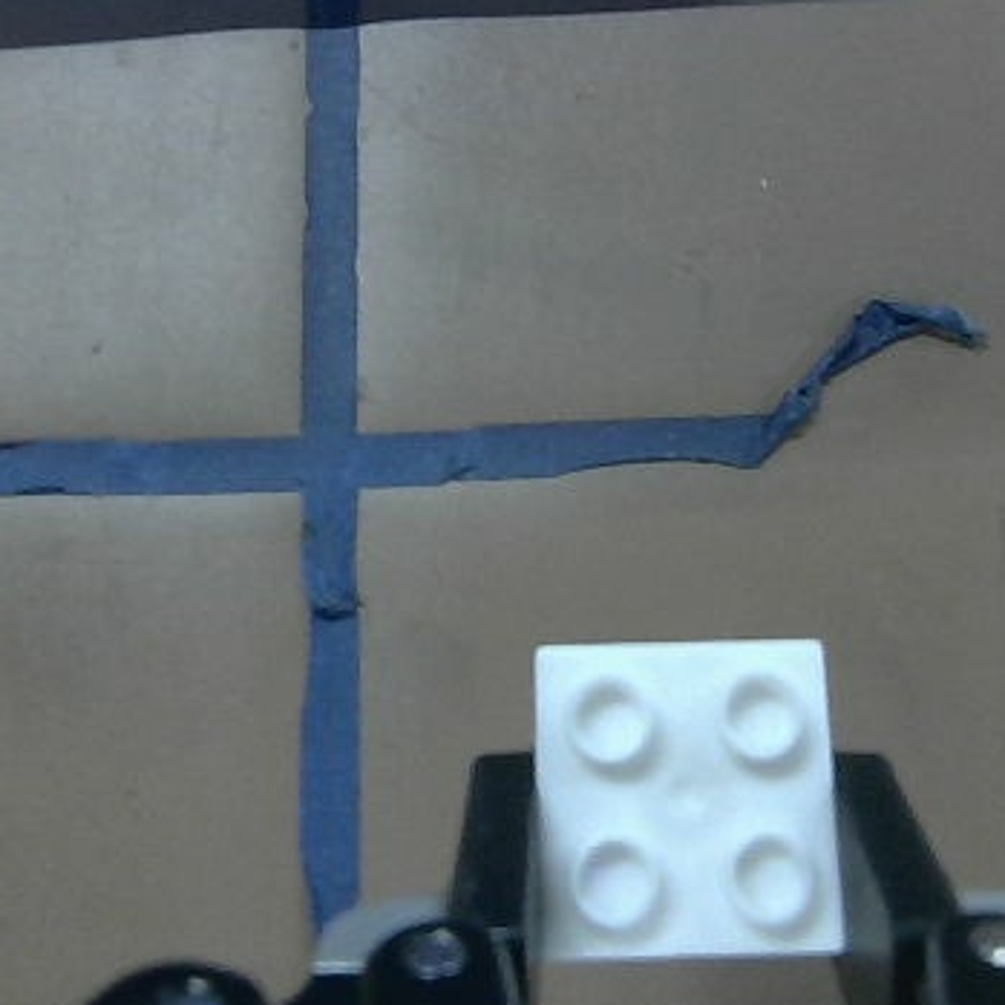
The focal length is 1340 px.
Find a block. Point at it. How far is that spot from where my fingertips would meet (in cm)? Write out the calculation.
Where the fingertips would meet: at (680, 839), depth: about 16.0 cm
Block: at (686, 819), depth: about 14.4 cm
Forward = object depth - fingertip depth = 14.4 - 16.0 = -1.6 cm
Right of the fingertips: about 0.0 cm
Down from the fingertips: about -0.8 cm
Distance = sqrt(forward^2 + right^2 + down^2) = sqrt((-1.6)^2 + 0.0^2 + (-0.8)^2) = 1.8 cm
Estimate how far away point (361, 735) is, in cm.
22.7
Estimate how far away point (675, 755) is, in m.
0.147
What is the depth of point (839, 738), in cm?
22.8
